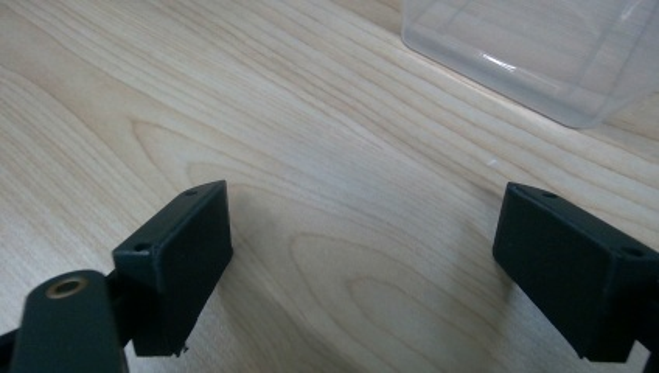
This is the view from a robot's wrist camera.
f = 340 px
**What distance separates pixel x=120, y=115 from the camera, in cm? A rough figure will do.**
13

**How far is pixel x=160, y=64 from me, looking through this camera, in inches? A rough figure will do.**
6

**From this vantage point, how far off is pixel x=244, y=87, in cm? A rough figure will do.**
13

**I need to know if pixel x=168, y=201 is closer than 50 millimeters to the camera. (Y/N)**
N.

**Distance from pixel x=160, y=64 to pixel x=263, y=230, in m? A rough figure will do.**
0.09

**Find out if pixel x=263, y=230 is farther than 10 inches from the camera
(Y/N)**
N.

